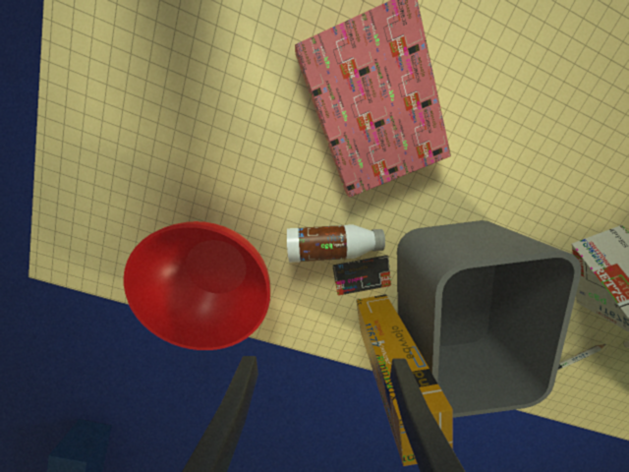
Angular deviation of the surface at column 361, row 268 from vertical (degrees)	90
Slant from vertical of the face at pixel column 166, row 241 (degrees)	31
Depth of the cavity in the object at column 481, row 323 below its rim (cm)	11.3
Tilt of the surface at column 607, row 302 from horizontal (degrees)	90
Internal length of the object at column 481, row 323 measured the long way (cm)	20.8
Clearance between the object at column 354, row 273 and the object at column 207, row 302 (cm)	10.1
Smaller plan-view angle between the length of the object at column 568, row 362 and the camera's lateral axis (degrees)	32
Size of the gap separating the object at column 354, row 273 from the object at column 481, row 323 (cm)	1.0
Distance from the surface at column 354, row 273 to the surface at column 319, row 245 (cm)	9.7
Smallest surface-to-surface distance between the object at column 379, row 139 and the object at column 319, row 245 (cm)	3.9
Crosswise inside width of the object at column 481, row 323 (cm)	14.3
